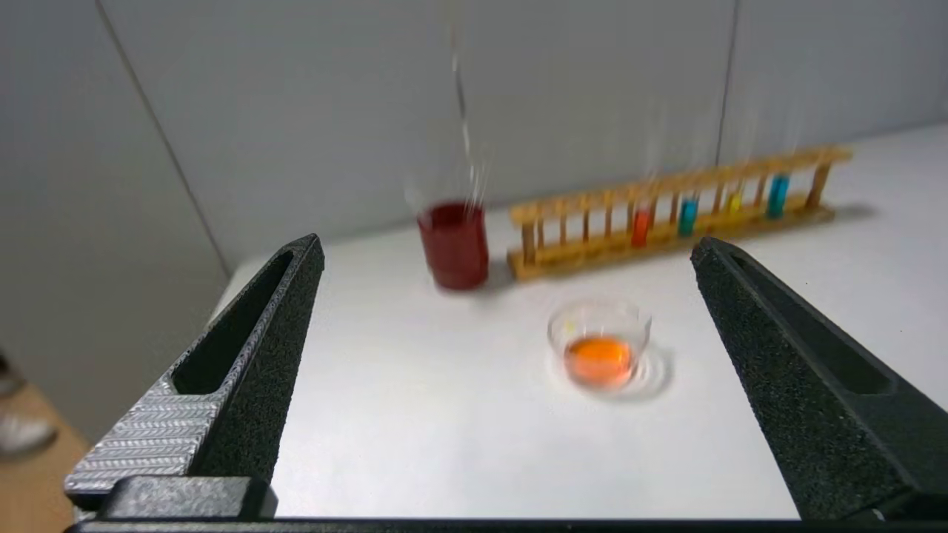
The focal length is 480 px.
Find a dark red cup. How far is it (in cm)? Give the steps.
Location: (462, 276)
Edges: (448, 202), (459, 289)
Size in pixels = sqrt((459 - 448)^2 + (289 - 202)^2) = 88 px
True size ≈ 10.9 cm
Depth = focal length * true size / size in pixels = 480 * 10.9 / 88 = 59.5 cm
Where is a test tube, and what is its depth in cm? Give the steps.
Location: (781, 180)
Edges: (773, 219), (782, 174)
Size in pixels = sqrt((782 - 773)^2 + (219 - 174)^2) = 46 px
True size ≈ 5.7 cm
Depth = focal length * true size / size in pixels = 480 * 5.7 / 46 = 59.5 cm
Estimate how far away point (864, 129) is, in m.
0.775
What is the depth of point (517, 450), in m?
0.375
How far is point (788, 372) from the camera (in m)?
0.086
